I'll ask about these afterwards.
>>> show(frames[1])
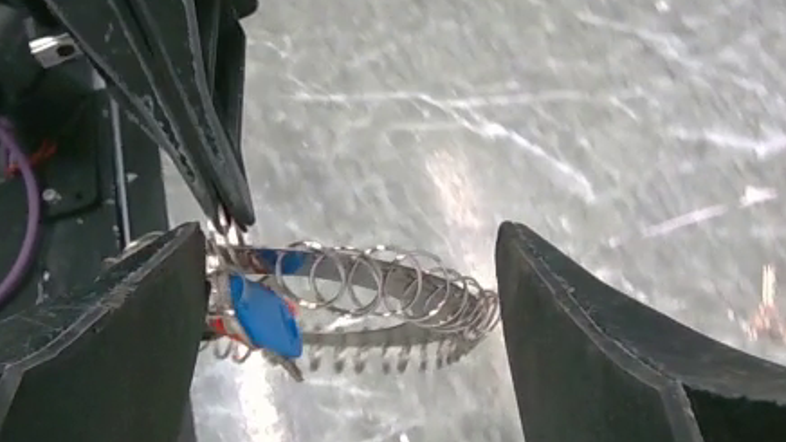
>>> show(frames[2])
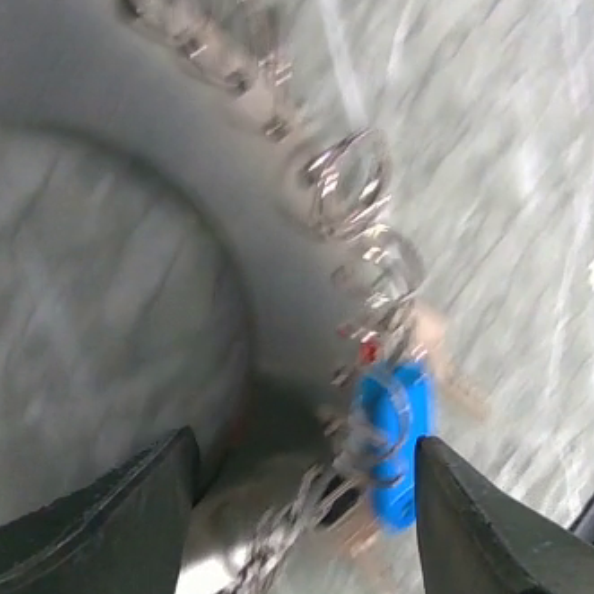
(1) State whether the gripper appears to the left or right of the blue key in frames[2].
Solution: Left.
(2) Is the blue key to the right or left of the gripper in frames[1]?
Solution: Left.
